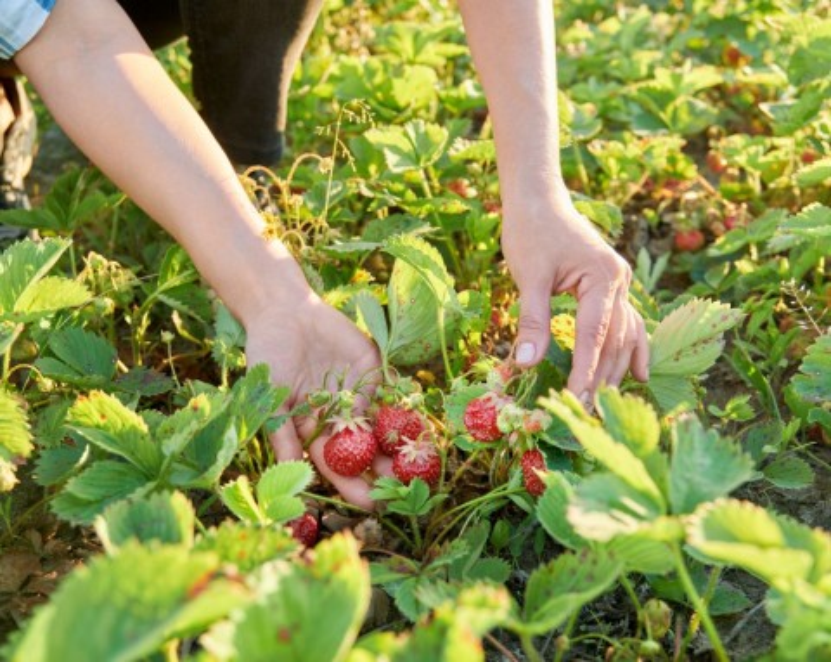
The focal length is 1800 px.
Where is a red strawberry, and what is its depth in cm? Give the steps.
Location: (350, 449)
Opposite edges: (334, 472), (367, 425)
Size in pixels = √((367 - 334)² + (472 - 425)²) = 57 px
True size ≈ 4.0 cm
Depth = focal length × true size / size in pixels = 1800 × 4.0 / 57 = 126.3 cm
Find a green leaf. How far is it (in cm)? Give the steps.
Location: (418, 302)
Opposite edges: (418, 238), (419, 363)
Size in pixels = √((419 - 418)² + (363 - 238)²) = 125 px
True size ≈ 9.4 cm
Depth = focal length × true size / size in pixels = 1800 × 9.4 / 125 = 135.4 cm
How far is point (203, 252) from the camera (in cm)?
133.8
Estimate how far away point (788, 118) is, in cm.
171.9
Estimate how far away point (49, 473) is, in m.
1.22
